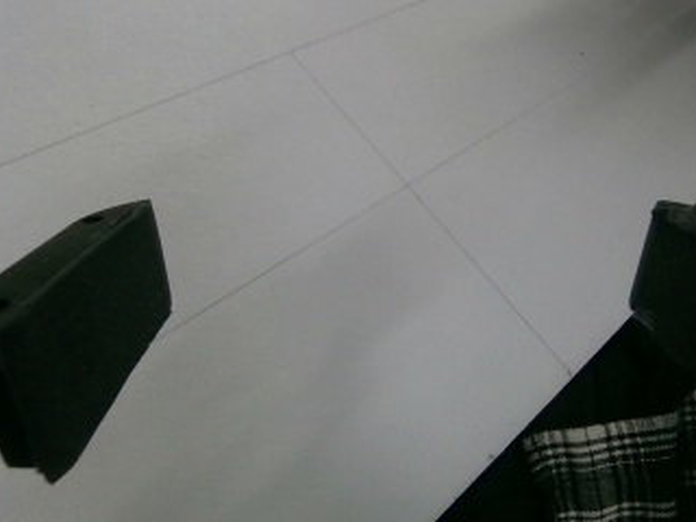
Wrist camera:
Question: distance from the plaid sleeve at pixel (649, 466) to the spot at (444, 114)? (Unit: metres)
Answer: Around 0.195m.

Question: What is the depth value of the plaid sleeve at pixel (649, 466)? (Unit: metres)
Answer: Close to 0.212m.

Question: Which object has the greater depth, the spot at (331, 142) or the spot at (518, 364)?
Answer: The spot at (331, 142) is further.

Question: Say how far the spot at (92, 146) is from the spot at (331, 142). (Unit: metres)
Answer: Around 0.100m, point to point.

Question: How far from the spot at (172, 112) is the spot at (518, 364)? (Unit: metres)
Answer: Straight line: 0.183m.

Question: In this picture, how far from the camera is the spot at (373, 381)? (Unit: metres)
Answer: The depth is 0.176m.

